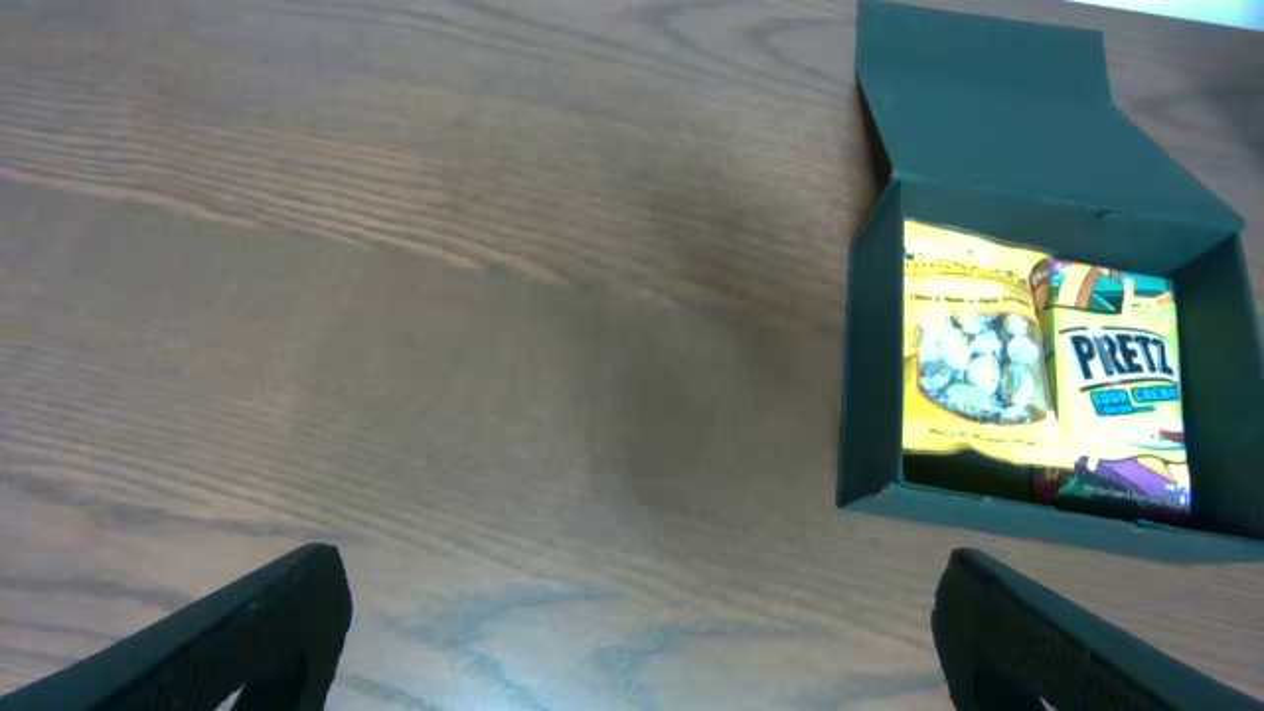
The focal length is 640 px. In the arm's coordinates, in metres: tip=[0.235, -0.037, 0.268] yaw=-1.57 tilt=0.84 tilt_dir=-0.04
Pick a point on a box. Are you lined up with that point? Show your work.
Box: at (1016, 160)
Going straight down, the gripper lands at: (611, 607)
Offset right in the picture ≈ 0.247 m
Offset up in the picture ≈ 0.263 m
Picture right, in the arm's axes = (cos(yaw), sin(yaw)) = (cos(-1.57), sin(-1.57)) = (0.001, -1.000)
Picture up, in the arm's axes = (-sin(yaw), cos(yaw)) = (1.000, 0.001)
Move = offset right * picture right + offset up * picture up = 0.247 * (0.001, -1.000) + 0.263 * (1.000, 0.001) = (0.263, -0.247) m
New position = tip + move = (0.235, -0.037) + (0.263, -0.247) = (0.498, -0.284) m
Length of the move = sqrt(0.263^2 + (-0.247)^2) = 0.361 m
Lined up (within 0.02 m)? 0.361 >= 0.02, so no
